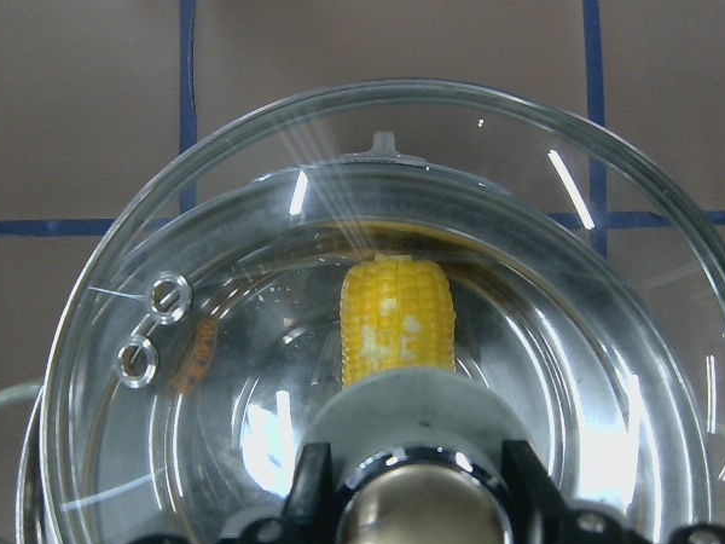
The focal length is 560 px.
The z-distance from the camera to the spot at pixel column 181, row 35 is 32.9 centimeters.
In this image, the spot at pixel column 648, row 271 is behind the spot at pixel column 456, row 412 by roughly 17.1 centimeters.
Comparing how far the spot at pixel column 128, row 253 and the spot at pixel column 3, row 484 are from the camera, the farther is the spot at pixel column 3, row 484.
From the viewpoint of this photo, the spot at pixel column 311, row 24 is 32.8 centimeters away.
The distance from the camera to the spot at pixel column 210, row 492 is 24.9 centimeters.
